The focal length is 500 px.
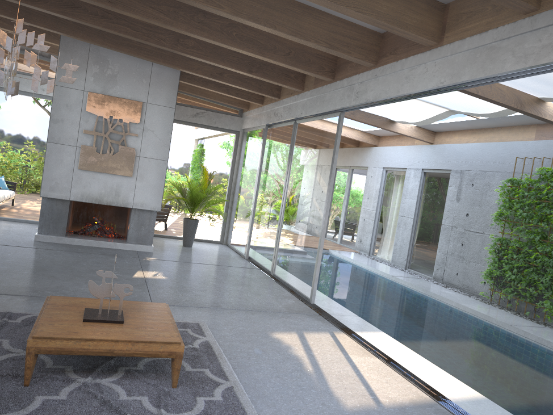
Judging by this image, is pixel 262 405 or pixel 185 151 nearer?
pixel 262 405

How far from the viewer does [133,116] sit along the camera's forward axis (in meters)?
8.97

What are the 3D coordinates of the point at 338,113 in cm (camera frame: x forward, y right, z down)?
(706, 87, -131)

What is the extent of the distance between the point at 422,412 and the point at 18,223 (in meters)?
9.14

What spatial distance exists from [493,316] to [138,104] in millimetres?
7014

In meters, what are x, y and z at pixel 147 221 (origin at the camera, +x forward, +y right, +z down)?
(9.38, -2.39, 0.25)

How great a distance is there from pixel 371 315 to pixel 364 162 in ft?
27.0

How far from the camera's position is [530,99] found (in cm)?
749

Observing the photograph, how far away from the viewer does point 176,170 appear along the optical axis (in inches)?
451

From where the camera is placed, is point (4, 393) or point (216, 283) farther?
point (216, 283)

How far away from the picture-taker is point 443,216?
1116 cm

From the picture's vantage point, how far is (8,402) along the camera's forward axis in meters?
3.13

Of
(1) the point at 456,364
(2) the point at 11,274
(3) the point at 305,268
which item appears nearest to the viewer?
(1) the point at 456,364

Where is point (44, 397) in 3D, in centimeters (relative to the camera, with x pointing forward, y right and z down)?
(326, -150, 123)

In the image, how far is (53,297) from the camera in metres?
4.33

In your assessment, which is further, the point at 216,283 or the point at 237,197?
the point at 237,197

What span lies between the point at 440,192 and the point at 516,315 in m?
3.59

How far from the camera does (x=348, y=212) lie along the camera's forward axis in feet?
51.2

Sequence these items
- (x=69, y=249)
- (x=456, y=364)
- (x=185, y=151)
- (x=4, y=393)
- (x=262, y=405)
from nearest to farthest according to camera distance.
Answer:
(x=4, y=393), (x=262, y=405), (x=456, y=364), (x=69, y=249), (x=185, y=151)

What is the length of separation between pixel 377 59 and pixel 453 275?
6170mm

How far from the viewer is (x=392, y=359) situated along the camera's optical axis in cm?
512

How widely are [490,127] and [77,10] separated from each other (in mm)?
7839

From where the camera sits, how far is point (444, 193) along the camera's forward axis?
37.0ft
